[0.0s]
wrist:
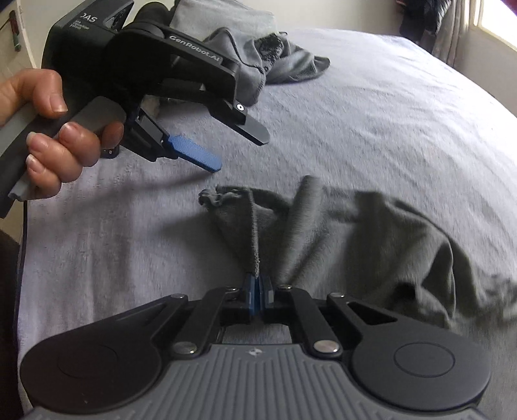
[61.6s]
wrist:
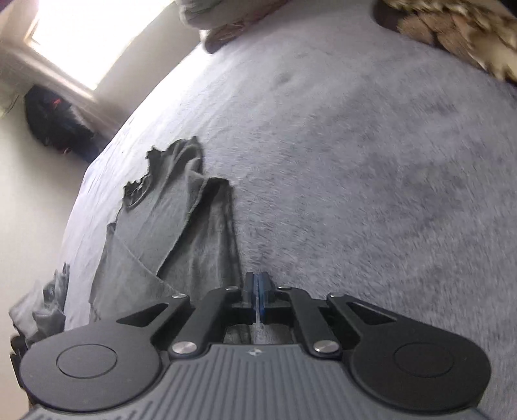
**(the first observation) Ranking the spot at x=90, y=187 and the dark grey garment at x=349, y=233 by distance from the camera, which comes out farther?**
The spot at x=90, y=187.

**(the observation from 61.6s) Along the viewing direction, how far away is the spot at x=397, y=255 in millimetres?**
111 mm.

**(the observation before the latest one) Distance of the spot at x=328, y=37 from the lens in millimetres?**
725 mm.

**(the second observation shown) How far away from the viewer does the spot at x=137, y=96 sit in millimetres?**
2176 mm.

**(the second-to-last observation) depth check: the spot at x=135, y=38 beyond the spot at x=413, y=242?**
Nope.

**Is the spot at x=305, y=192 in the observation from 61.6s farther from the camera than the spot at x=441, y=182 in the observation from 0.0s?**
Nope.

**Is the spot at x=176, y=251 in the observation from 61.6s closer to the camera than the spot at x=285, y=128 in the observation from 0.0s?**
Yep.

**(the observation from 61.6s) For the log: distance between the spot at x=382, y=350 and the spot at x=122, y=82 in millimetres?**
2864 mm.

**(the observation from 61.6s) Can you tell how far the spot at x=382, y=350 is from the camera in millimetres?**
50 mm.

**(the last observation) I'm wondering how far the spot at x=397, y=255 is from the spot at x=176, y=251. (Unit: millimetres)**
205 mm.

